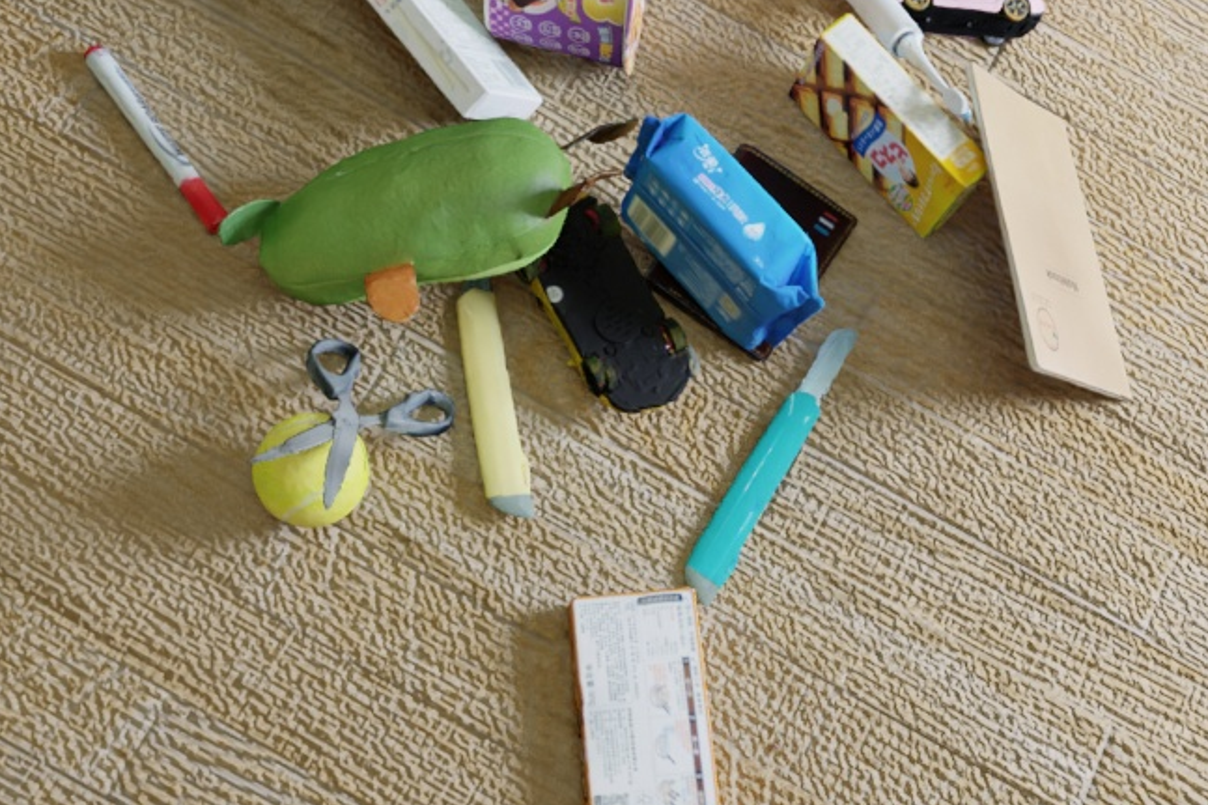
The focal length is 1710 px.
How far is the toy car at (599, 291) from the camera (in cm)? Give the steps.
Endpoints: (567, 211), (678, 398)
Real span ≈ 13.6 cm
Apparent span = sqrt((678 - 567)^2 + (398 - 211)^2) = 217 px
Depth = focal length * real span / apparent span = 1710 * 13.6 / 217 = 107.2 cm
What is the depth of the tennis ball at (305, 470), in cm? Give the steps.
Endpoints: (250, 471), (371, 471)
Real span ≈ 7.0 cm
Apparent span = 371 - 250 = 121 px
Depth = focal length * real span / apparent span = 1710 * 7.0 / 121 = 98.9 cm
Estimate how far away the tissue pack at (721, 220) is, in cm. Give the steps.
Endpoints: (637, 129), (813, 316)
Real span ≈ 15.8 cm
Apparent span = sqrt((813 - 637)^2 + (316 - 129)^2) = 257 px
Depth = focal length * real span / apparent span = 1710 * 15.8 / 257 = 105.1 cm
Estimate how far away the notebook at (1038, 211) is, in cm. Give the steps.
Endpoints: (1006, 82), (1081, 388)
Real span ≈ 20.6 cm
Apparent span = sqrt((1081 - 1006)^2 + (388 - 82)^2) = 315 px
Depth = focal length * real span / apparent span = 1710 * 20.6 / 315 = 111.8 cm
